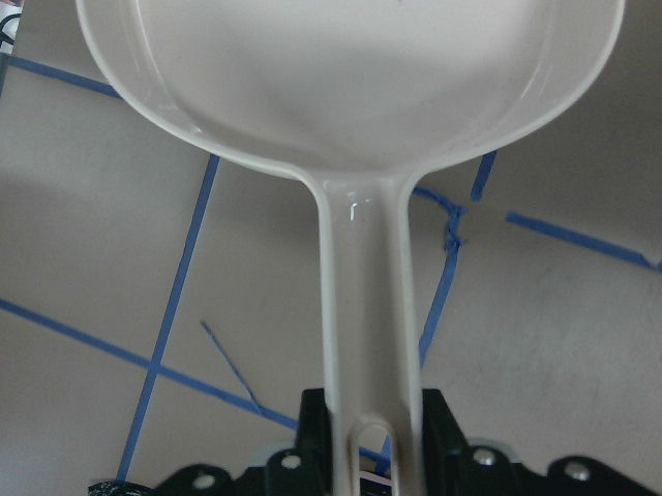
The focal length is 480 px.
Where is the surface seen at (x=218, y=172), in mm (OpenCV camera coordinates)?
(-109, -74, 453)

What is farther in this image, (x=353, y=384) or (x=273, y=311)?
(x=273, y=311)

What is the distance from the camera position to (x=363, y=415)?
0.462 feet

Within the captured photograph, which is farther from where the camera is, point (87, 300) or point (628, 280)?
point (87, 300)

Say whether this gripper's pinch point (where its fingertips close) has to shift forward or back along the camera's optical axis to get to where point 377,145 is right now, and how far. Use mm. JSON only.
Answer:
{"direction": "forward", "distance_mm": 49}

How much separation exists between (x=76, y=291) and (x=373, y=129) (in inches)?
15.68

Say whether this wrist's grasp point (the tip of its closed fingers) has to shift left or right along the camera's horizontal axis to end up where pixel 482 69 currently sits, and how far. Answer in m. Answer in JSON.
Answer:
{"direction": "right", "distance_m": 0.052}

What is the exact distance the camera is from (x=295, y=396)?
45.0cm

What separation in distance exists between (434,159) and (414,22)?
0.300 ft

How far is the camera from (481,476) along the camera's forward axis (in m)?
0.105

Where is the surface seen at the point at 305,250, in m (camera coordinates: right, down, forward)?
(-0.026, 0.001, 0.444)

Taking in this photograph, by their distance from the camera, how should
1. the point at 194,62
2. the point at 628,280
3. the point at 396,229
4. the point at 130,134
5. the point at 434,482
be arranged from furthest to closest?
1. the point at 130,134
2. the point at 628,280
3. the point at 194,62
4. the point at 396,229
5. the point at 434,482

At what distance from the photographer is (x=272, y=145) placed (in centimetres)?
20.3

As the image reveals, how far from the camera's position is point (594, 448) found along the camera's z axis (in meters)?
0.411

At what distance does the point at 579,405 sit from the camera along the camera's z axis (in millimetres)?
412

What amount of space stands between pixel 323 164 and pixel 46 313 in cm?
41.4

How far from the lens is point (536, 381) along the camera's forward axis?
0.417m

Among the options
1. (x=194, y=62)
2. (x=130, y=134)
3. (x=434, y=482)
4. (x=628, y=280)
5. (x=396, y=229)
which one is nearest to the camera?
(x=434, y=482)

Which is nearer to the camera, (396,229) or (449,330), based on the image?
(396,229)

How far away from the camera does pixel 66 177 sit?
1.564ft

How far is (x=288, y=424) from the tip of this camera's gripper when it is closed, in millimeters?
317

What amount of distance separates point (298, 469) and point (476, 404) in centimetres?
35.4

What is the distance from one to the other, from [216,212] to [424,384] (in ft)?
0.820

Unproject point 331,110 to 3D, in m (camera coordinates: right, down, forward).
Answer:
(-0.001, -0.062, 0.212)

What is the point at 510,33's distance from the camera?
0.676 ft

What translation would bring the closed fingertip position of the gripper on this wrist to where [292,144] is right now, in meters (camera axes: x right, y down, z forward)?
(-0.031, -0.104, 0.048)

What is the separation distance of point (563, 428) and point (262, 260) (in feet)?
0.999
